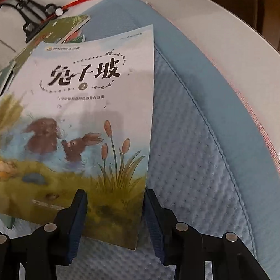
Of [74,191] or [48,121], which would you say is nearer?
[74,191]

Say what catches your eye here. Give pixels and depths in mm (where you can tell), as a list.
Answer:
- black stand [35, 27]: 337 mm
- white round table [276, 109]
- blue quilted mat [207, 176]: 111 mm

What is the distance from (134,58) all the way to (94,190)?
13.0 cm

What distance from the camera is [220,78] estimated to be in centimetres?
13.1

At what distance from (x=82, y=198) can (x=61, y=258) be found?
0.044 m

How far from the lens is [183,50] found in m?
0.151

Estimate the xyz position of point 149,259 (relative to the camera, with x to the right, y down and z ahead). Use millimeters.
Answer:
(10, 87, 102)

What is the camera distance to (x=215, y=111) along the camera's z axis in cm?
12.4

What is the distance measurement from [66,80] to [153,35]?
0.359 feet

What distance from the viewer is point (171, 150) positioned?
12.5 cm

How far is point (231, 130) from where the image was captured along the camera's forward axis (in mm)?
115

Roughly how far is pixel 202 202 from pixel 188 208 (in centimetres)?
1.1

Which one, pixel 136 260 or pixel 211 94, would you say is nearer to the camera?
pixel 136 260

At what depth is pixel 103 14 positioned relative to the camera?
0.736 ft

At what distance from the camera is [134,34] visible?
6.98 inches

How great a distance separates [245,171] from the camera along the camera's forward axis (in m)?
0.103

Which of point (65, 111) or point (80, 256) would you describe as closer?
point (80, 256)

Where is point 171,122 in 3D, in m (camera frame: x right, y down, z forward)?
(0.025, -0.014, 0.132)
